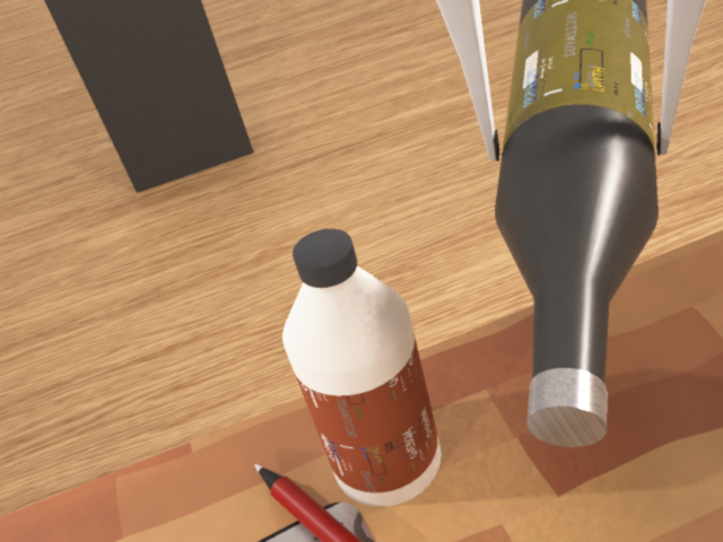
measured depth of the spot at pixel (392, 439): 43.5 cm
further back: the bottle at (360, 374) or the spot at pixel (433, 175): The spot at pixel (433, 175)
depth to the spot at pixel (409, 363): 41.8 cm
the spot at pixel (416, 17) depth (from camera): 264.2 cm
